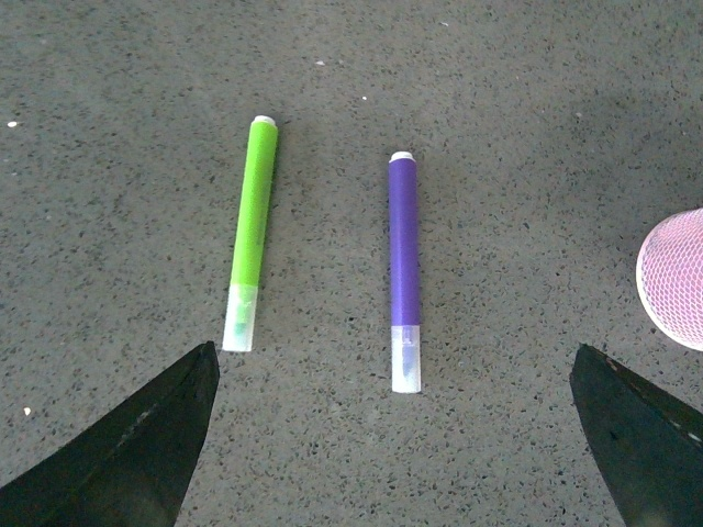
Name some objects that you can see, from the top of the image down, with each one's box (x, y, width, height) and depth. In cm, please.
1. green marker: [223, 116, 55, 235]; 23.4 cm
2. purple marker: [389, 152, 32, 241]; 24.5 cm
3. pink mesh cup: [636, 209, 67, 141]; 22.6 cm

